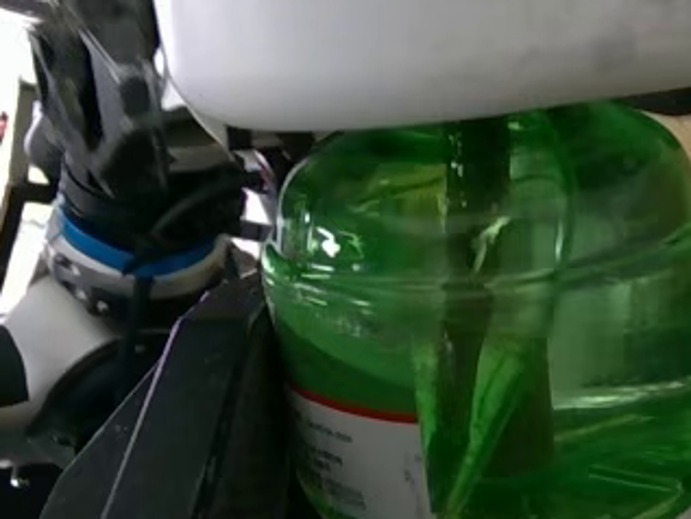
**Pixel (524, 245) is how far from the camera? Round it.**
~7 cm

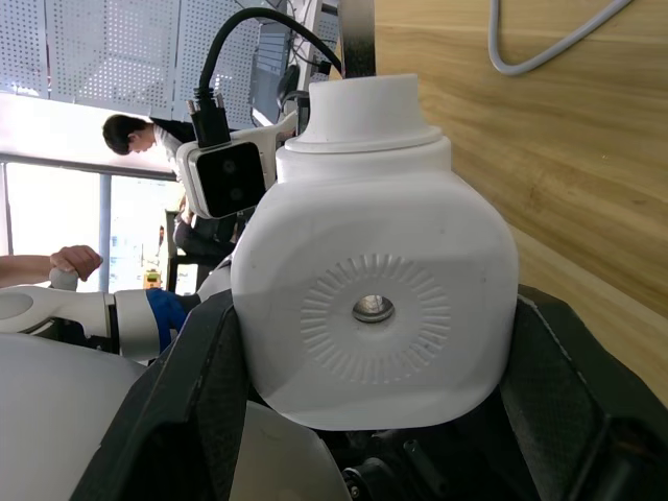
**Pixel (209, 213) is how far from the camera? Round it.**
~27 cm

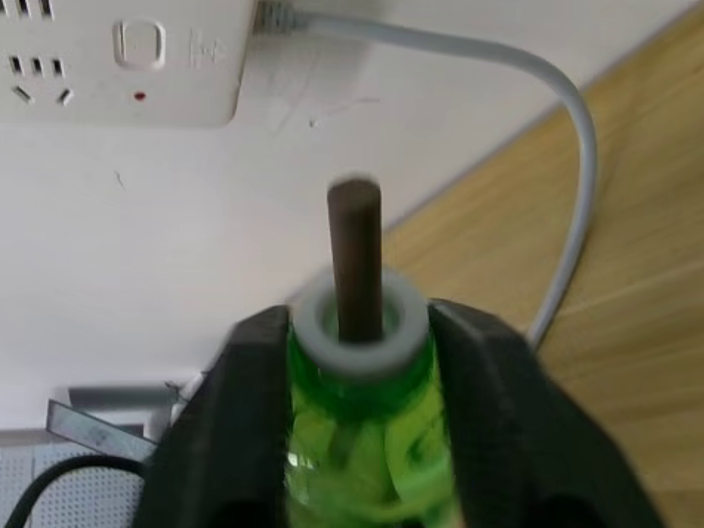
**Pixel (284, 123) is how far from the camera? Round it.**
~29 cm

